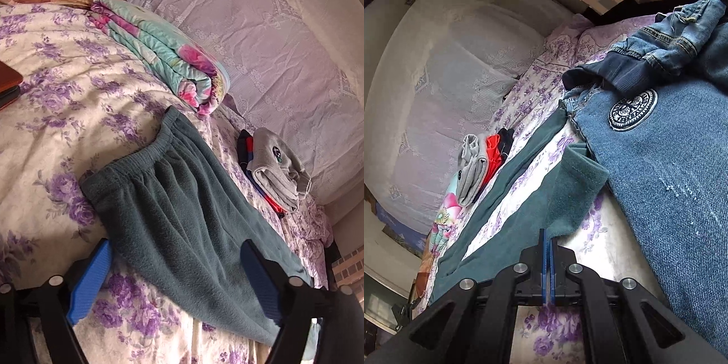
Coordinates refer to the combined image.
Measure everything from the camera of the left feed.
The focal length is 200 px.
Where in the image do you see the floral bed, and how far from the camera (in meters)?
[29,161], 0.091 meters

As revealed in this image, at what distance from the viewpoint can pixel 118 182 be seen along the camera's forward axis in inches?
4.96

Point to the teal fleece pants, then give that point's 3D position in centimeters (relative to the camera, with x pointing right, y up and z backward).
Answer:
(177, 212), at (-0.3, -2.4, -15.0)

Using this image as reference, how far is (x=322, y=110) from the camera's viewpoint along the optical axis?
0.673 metres

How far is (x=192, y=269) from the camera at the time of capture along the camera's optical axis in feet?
0.388

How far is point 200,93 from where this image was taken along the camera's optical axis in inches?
15.98

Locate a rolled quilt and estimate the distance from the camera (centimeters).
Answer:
[165, 51], 36.8 centimeters

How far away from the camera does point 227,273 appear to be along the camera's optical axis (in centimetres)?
16.8

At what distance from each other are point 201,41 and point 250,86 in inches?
11.04

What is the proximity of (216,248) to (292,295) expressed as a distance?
0.119 meters

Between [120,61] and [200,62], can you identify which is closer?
[120,61]

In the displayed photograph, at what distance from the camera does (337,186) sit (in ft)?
2.675

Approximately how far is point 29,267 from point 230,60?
86.6 cm

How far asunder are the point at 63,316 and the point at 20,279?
3.4 centimetres

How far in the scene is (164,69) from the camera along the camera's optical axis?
0.381 meters

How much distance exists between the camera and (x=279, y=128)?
0.771 metres

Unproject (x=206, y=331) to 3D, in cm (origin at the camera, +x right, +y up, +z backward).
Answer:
(2.3, -12.8, -13.0)

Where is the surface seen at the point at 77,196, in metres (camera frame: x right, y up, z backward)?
(-0.065, -0.008, -0.110)

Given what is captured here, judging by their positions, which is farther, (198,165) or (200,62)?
(200,62)
